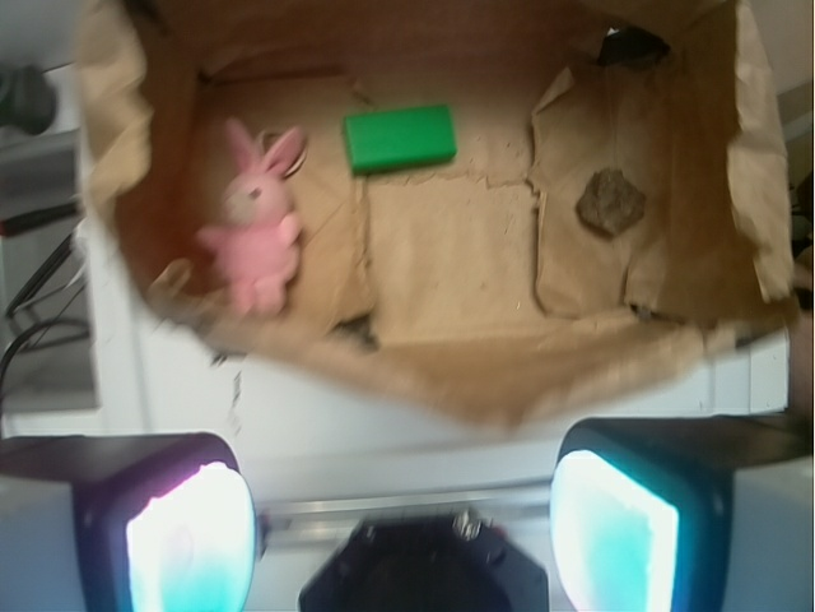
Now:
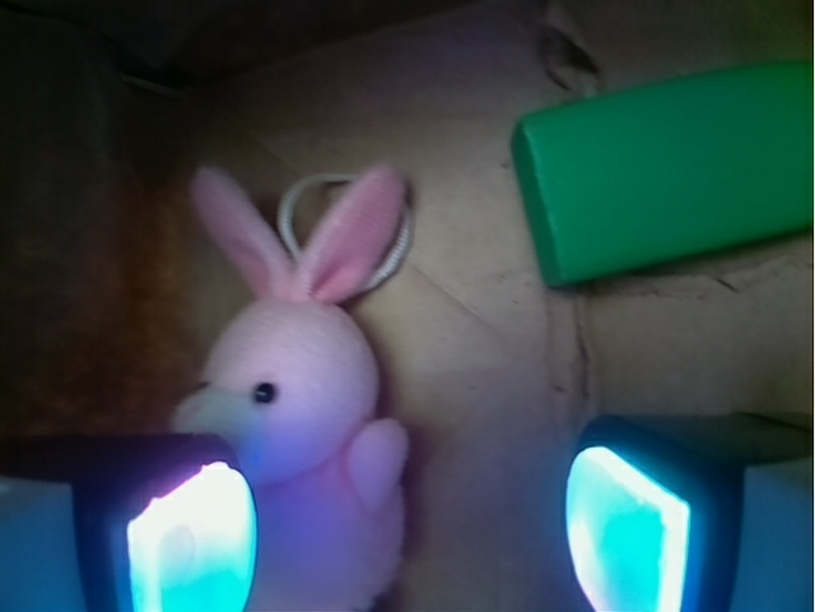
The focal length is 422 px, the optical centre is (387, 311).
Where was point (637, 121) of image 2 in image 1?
[379, 123]
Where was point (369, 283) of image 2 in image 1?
[289, 171]
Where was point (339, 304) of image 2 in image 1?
[276, 175]
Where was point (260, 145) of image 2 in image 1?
[240, 114]
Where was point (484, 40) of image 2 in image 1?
[335, 87]
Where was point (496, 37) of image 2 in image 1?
[340, 86]
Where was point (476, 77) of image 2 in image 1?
[332, 100]
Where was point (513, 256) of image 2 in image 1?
[342, 167]
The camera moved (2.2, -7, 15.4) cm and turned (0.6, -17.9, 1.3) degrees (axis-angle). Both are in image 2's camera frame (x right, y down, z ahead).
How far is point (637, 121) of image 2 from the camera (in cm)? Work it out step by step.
Same point in image 1: (379, 123)
Lens distortion: too large to triangulate
Depth ≈ 6.9 cm
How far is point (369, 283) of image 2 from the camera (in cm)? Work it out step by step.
Same point in image 1: (289, 171)
Lens distortion: small
With the camera's turn undone = (289, 171) rotated by (-0.6, 17.9, -1.3) degrees = (420, 180)
Disparity in y = 180 - 283 = -103 px
Pixels from centre = 180 - 311 = -131 px
Depth = (focal length × move down - pixels from centre × move ahead) / disparity = (422 × (-7) - (-131) × 15.4) / (-103) = (-2954 - (-2017.4)) / (-103) = -936.6 / (-103) = 9.1 cm
